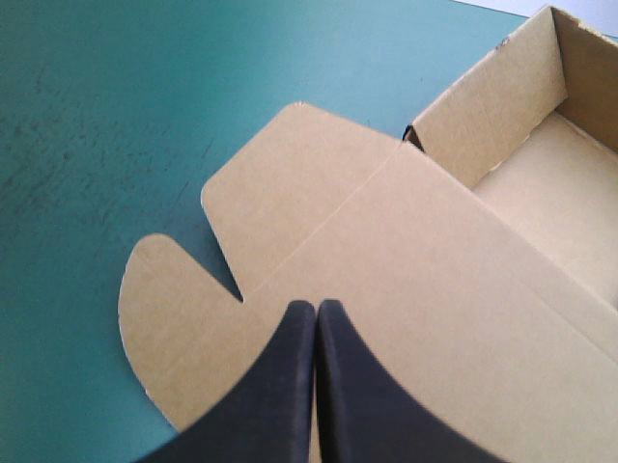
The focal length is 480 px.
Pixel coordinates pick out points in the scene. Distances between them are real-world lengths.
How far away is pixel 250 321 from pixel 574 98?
0.375 meters

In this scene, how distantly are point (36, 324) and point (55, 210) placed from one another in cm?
10.2

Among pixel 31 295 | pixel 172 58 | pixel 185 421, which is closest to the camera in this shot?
pixel 185 421

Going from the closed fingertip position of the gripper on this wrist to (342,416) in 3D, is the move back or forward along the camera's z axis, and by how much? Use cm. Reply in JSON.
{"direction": "back", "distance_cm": 5.1}

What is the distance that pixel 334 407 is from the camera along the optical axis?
0.075 metres

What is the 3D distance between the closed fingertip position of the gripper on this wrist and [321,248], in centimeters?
23.0

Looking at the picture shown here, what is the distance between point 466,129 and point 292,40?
236 millimetres

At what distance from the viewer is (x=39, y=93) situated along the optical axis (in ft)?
1.595

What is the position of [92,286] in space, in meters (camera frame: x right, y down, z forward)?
(-0.181, 0.065, 0.403)

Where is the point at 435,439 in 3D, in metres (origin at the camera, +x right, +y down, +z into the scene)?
(0.017, 0.031, 0.065)

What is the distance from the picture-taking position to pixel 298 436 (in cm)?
6.5

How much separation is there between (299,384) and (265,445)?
0.062 ft

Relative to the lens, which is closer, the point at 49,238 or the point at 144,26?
the point at 49,238

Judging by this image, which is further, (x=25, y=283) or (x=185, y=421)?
(x=25, y=283)

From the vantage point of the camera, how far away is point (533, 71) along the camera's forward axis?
429 mm

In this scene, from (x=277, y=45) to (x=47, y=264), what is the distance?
1.062 feet

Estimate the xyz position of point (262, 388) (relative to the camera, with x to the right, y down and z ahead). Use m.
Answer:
(-0.008, 0.030, 0.079)

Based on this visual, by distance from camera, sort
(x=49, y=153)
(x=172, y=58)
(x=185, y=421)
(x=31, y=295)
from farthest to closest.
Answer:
(x=172, y=58) > (x=49, y=153) > (x=31, y=295) > (x=185, y=421)

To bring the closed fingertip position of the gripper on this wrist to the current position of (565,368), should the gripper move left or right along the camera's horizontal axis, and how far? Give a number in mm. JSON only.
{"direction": "right", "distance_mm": 152}

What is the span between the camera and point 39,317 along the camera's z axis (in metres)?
0.389

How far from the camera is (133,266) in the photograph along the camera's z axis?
407 mm

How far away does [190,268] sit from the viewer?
0.391 metres

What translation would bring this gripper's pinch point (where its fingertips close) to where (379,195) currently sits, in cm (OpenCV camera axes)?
(5.2, -4.3, 23.5)

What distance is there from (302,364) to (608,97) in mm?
461

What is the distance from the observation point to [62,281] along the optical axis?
0.403m

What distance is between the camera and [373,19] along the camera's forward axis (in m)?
0.567

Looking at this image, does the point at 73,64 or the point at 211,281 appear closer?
the point at 211,281
